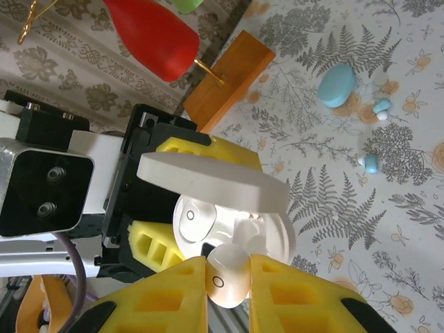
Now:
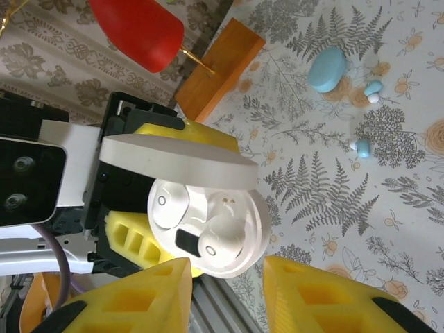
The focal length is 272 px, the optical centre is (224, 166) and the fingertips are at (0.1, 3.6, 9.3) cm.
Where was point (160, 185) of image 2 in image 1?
[188, 200]
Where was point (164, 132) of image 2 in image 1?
[190, 147]
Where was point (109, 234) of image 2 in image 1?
[132, 244]
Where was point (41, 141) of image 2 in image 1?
[71, 152]
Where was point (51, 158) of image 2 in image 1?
[80, 169]
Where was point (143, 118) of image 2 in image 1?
[169, 132]
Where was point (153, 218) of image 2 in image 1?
[180, 231]
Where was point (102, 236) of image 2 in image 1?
[124, 245]
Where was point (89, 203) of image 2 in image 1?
[111, 212]
